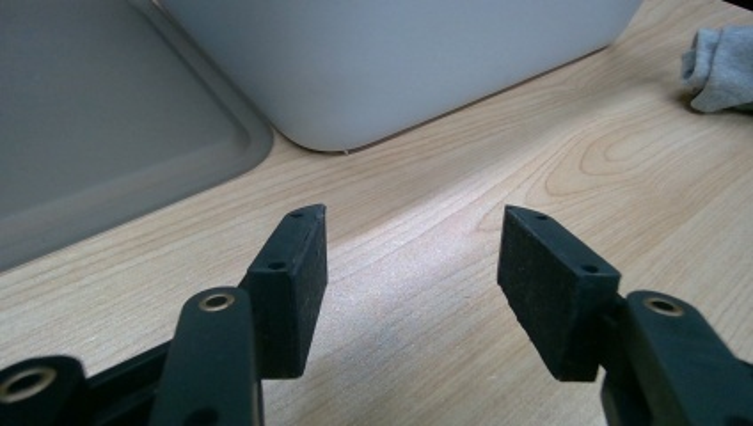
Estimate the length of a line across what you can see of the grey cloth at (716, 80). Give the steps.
Physical size ~ 5.0 cm
Endpoints: (716, 29), (716, 110)
Size in the image = 110 - 29 = 81 px
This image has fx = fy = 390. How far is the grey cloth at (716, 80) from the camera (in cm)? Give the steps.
Depth = focal length * physical size / size in the image = 390 * 5.0 / 81 = 24.1 cm
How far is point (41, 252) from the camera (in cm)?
13.1
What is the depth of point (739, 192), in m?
0.197
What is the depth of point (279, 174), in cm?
16.9
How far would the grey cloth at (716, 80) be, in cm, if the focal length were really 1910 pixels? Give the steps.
Depth = focal length * physical size / size in the image = 1910 * 5.0 / 81 = 117.9 cm
